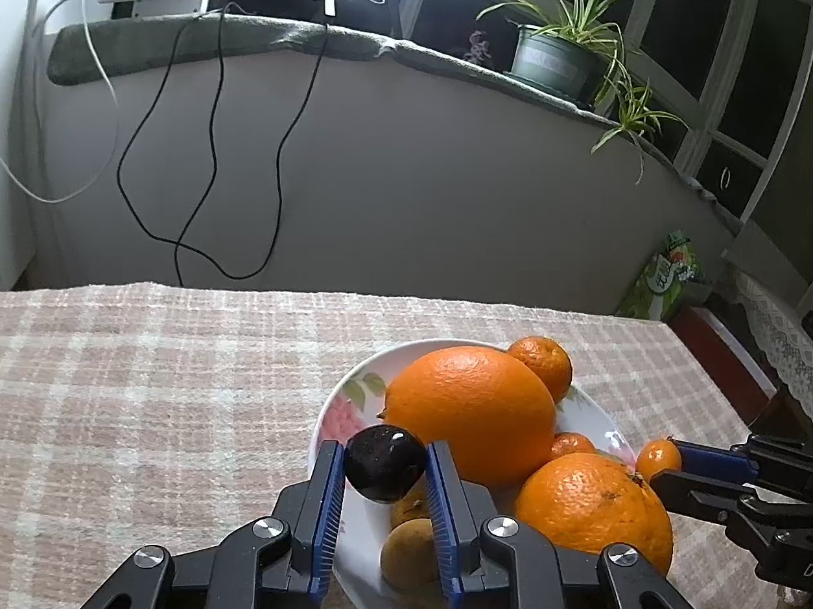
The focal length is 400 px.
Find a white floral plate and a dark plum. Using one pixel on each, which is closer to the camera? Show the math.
White floral plate: pixel (341, 411), depth ≈ 17.0 cm
Dark plum: pixel (384, 462), depth ≈ 11.1 cm
Compare the depths: 11.1 < 17.0
Closer: dark plum
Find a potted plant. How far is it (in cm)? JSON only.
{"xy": [555, 59], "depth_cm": 47.1}
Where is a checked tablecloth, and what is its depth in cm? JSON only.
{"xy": [69, 411], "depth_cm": 15.6}
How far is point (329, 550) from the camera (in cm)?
8.1
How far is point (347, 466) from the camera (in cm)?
11.6
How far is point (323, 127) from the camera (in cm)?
43.5
